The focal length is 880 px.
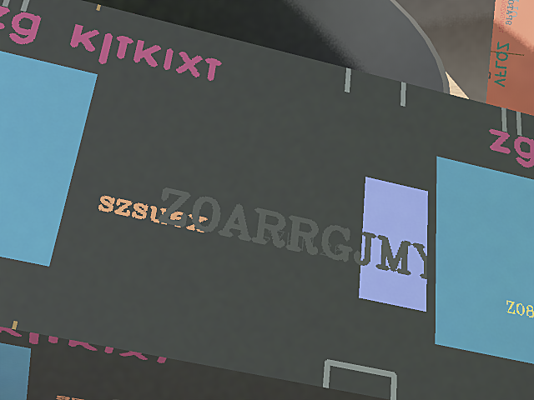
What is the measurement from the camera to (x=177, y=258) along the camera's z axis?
0.642 ft

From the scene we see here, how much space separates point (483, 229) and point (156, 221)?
0.271ft

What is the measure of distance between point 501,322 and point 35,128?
11.9 centimetres

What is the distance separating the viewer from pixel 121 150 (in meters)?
0.205

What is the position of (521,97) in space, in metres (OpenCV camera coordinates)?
(0.136, -0.055, 0.471)

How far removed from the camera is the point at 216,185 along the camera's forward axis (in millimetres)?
207

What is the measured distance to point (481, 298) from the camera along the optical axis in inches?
8.32

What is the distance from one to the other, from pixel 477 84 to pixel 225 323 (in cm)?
69.1

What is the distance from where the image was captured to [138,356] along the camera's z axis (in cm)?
18.5

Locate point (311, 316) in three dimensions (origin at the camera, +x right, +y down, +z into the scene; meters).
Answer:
(0.010, 0.026, 0.198)

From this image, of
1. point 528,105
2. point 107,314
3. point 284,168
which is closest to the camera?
point 107,314

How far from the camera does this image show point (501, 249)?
0.721ft

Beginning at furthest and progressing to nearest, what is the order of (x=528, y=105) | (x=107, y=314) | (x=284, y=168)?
(x=528, y=105) → (x=284, y=168) → (x=107, y=314)

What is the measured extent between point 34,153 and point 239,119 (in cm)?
5.0

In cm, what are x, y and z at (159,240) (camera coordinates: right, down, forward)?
(-2.4, 0.9, 19.7)

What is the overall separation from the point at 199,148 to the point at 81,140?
28 millimetres

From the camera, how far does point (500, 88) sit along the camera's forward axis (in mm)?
475

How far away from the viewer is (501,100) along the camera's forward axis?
47.7 cm

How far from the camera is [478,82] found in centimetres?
83.4

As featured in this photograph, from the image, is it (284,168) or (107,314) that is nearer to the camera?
(107,314)

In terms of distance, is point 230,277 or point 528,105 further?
point 528,105

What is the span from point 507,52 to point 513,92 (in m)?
0.022
